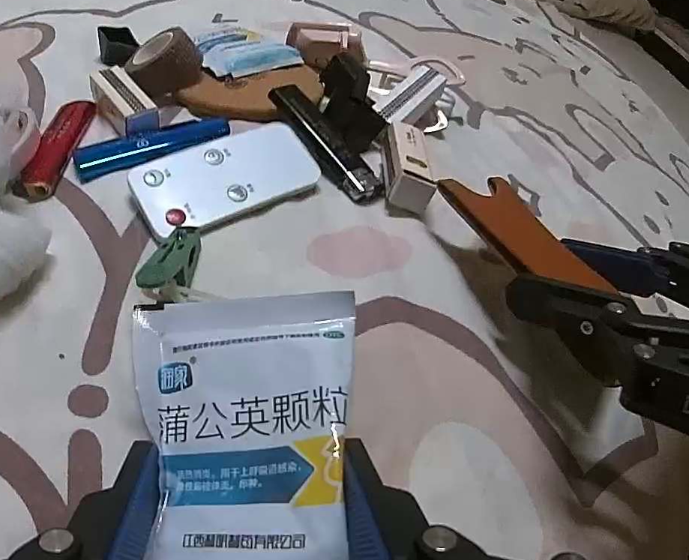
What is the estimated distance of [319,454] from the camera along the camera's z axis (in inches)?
4.39

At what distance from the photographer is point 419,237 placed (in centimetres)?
21.7

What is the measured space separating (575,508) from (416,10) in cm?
54.6

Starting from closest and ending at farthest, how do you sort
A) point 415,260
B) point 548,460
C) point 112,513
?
point 112,513
point 548,460
point 415,260

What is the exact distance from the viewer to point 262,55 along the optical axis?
0.906 ft

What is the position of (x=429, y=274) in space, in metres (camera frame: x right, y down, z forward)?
(0.038, -0.003, 0.203)

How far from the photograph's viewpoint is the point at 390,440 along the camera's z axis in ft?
0.486

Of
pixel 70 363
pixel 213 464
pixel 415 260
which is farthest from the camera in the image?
pixel 415 260

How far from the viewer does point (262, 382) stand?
123 mm

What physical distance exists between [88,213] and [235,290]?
0.078m

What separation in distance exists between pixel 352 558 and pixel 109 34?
1.075 ft

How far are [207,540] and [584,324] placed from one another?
0.459 ft

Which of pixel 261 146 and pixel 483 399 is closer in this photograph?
pixel 483 399

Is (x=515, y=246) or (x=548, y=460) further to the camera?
(x=515, y=246)

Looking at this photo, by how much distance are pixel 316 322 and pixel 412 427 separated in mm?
54

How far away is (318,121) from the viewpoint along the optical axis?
0.755 ft

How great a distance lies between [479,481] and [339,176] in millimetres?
150

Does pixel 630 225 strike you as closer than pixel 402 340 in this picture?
No

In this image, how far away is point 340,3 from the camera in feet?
1.422

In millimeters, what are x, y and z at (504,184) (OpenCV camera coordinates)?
(82, -49, 219)

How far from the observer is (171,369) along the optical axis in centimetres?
12.6

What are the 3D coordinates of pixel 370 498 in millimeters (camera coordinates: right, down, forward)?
(7, 46, 90)

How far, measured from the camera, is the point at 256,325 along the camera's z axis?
13.3 centimetres
